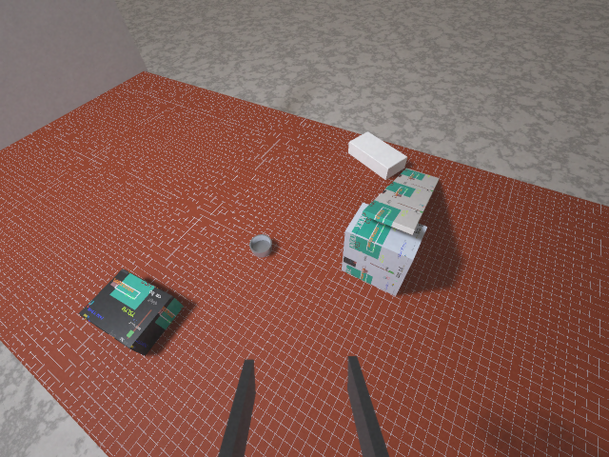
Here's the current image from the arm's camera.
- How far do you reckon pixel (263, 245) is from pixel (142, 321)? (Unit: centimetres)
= 16.7
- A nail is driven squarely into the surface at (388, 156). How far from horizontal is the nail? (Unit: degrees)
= 90
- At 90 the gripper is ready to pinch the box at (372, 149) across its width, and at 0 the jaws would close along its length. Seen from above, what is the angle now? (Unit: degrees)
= 55
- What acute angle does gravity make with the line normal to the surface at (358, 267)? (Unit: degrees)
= 90
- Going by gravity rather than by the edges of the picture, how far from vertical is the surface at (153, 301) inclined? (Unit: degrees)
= 90
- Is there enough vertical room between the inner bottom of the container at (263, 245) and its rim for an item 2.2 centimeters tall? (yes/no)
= no
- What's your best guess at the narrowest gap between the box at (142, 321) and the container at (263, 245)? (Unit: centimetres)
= 10.7
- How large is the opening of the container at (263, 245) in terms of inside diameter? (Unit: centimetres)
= 2.7
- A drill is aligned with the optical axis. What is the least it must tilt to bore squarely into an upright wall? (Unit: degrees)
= 53
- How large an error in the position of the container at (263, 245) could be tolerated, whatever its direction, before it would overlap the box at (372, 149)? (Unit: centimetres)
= 21.3
